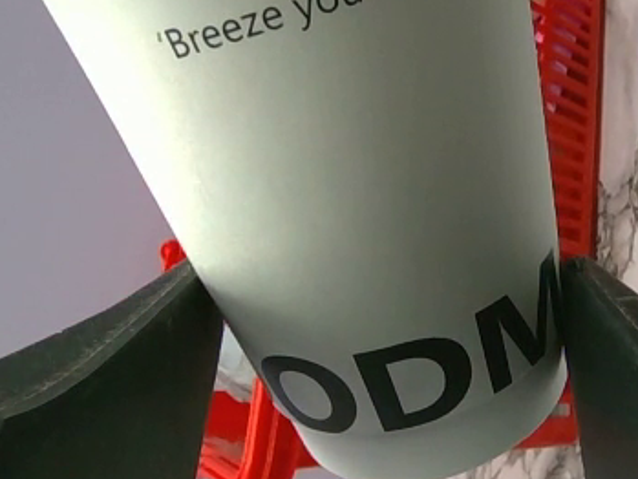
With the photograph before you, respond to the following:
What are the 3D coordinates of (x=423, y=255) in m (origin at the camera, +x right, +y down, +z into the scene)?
(0.016, 0.002, 0.112)

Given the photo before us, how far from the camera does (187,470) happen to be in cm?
13.1

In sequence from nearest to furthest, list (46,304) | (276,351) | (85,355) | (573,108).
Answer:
(85,355) < (276,351) < (573,108) < (46,304)

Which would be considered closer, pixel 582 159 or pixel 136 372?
pixel 136 372

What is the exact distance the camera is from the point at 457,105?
0.338 ft

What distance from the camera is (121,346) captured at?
0.10 m

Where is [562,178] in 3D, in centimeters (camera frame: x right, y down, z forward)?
(16.8, -4.2, 47.7)

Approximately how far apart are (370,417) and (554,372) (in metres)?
0.04

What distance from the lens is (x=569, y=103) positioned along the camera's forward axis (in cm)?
48.8

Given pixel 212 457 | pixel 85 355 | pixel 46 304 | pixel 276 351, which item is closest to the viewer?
pixel 85 355

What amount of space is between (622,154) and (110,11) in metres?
0.46

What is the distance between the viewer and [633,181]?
1.547 ft

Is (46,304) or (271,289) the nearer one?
(271,289)

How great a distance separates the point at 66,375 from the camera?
93mm

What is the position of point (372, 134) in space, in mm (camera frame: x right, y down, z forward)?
(8, -15, 101)

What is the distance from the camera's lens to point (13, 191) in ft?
2.13

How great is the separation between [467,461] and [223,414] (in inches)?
18.14

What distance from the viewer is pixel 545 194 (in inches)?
4.97

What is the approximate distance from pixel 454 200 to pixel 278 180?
0.03 meters

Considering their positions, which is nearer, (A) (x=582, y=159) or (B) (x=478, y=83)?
(B) (x=478, y=83)

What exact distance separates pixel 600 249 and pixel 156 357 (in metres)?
0.44

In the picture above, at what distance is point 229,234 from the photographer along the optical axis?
11.5cm
